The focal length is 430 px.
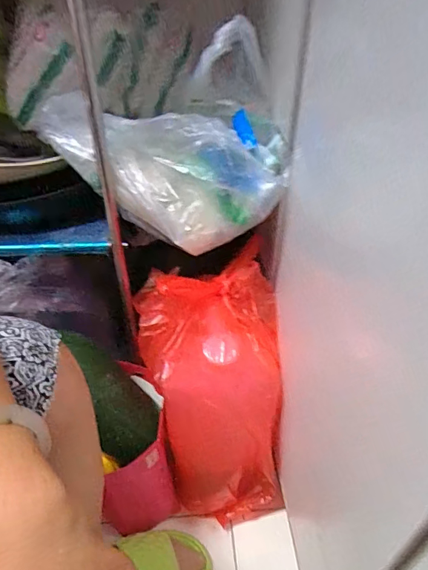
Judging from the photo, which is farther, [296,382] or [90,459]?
[296,382]

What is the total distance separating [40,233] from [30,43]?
0.211 metres

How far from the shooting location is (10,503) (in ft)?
0.657

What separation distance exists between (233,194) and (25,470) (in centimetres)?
39.4

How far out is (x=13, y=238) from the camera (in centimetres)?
60.6

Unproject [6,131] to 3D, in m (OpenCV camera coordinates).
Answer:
(-0.257, -0.180, 0.586)

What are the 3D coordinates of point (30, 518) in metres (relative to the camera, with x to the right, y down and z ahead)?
(-0.096, 0.121, 0.200)

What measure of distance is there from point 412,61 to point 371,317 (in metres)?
0.269

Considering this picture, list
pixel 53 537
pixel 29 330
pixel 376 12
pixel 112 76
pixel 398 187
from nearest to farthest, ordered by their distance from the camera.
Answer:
pixel 53 537
pixel 29 330
pixel 376 12
pixel 398 187
pixel 112 76

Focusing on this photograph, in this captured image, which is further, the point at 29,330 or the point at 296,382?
the point at 296,382

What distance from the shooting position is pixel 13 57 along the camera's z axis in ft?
1.899

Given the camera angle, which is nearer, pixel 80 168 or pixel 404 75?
pixel 404 75

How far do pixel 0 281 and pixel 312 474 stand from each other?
0.482m

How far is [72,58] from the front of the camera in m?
0.562

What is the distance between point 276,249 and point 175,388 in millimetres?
219

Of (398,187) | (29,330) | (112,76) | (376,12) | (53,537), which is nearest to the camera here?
(53,537)

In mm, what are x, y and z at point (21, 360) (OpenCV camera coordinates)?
(-143, 58, 312)

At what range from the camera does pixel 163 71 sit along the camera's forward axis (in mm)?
633

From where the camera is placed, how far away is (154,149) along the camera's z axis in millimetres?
532

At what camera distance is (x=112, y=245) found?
2.008 ft

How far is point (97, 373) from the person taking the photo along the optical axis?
601mm

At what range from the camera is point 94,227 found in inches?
24.48

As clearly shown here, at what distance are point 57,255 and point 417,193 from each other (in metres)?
0.459
